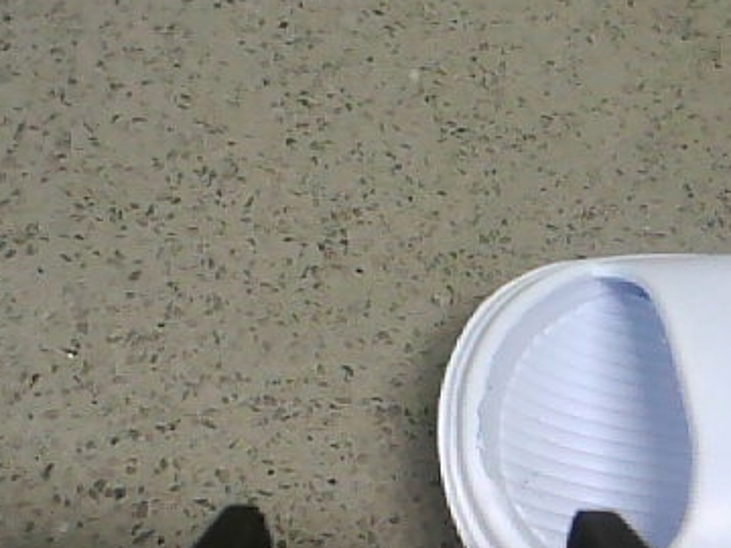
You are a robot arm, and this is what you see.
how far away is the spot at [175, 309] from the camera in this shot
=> 24.2 centimeters
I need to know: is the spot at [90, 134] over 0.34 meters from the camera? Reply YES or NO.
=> NO
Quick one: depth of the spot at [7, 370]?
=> 22.8 centimeters
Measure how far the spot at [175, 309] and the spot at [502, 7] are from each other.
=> 14.7 centimeters
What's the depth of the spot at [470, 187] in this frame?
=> 27.6 centimeters
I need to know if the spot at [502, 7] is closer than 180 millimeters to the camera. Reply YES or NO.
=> NO
